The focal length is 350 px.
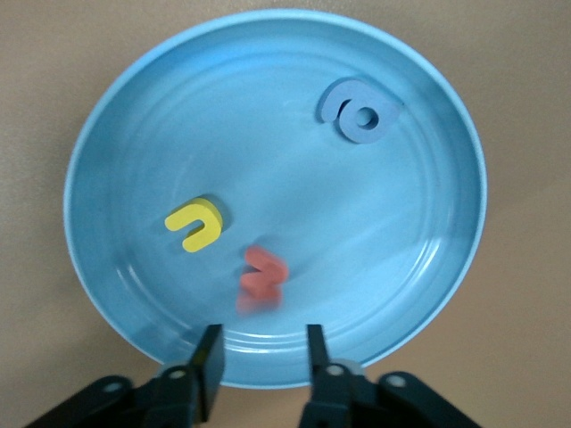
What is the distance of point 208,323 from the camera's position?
200 millimetres

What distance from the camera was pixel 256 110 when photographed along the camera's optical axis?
0.158 meters

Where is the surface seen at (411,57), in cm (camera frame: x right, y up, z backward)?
(4.8, 6.2, -13.3)

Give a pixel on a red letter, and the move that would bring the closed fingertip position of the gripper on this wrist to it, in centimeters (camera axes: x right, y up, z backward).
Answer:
(261, 278), offset (-0.4, 2.4, -3.0)

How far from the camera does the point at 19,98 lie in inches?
5.78

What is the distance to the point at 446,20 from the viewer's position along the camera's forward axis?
0.498ft

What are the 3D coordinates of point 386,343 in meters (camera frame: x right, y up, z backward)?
(0.059, -0.076, -0.204)

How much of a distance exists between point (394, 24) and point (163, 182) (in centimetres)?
12.7

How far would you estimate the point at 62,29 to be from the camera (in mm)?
138

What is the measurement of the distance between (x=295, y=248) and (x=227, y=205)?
4.4cm

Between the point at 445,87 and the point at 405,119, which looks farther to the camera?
the point at 405,119

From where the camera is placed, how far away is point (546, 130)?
7.09 inches

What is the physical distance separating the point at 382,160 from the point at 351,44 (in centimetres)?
5.8

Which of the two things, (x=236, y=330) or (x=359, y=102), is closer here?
(x=359, y=102)

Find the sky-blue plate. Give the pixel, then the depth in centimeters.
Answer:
(135, 133), 14.7 centimeters

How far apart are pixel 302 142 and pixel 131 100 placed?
76mm

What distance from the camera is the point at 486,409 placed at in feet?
0.922

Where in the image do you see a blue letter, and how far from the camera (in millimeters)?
(359, 111), 159 millimeters

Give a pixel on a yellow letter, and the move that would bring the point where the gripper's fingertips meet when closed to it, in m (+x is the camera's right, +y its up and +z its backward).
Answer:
(211, 219), offset (-0.027, 0.058, -0.009)

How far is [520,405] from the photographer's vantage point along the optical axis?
0.283 meters

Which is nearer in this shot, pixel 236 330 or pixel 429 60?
pixel 429 60
